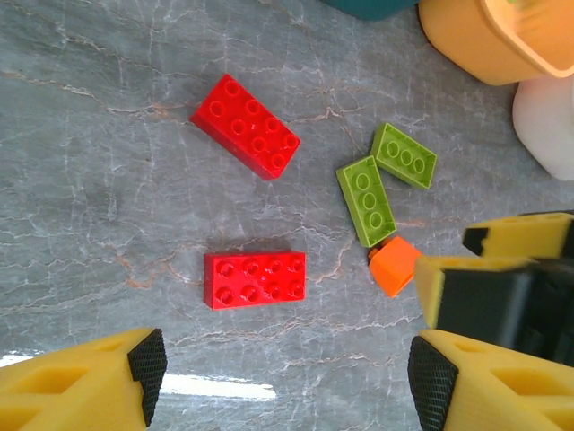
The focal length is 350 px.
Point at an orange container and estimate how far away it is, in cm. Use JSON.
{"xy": [503, 40], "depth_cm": 27.2}
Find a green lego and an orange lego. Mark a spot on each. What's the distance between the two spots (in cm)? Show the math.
Green lego: pixel (360, 179), depth ≈ 27.0 cm
Orange lego: pixel (391, 265), depth ≈ 26.9 cm
Difference across the image ≈ 7.0 cm
Depth difference = 27.0 - 26.9 = 0.1 cm
Total distance = √(difference across the image² + depth difference²) = √(7.0² + 0.1²) = 7.0 cm
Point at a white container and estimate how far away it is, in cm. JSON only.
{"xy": [543, 114], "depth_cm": 34.3}
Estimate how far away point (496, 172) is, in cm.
36.8
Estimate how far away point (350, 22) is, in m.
0.274
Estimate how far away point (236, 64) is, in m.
0.230
